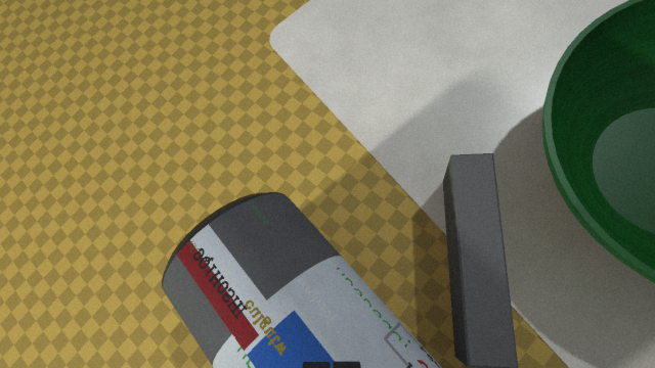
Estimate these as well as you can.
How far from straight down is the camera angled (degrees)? about 21 deg
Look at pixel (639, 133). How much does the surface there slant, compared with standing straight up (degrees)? about 90 deg
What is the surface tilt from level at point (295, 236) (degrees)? about 51 deg
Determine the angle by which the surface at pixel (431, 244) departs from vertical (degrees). about 90 deg
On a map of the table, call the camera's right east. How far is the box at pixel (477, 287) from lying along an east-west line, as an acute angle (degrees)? about 88 deg
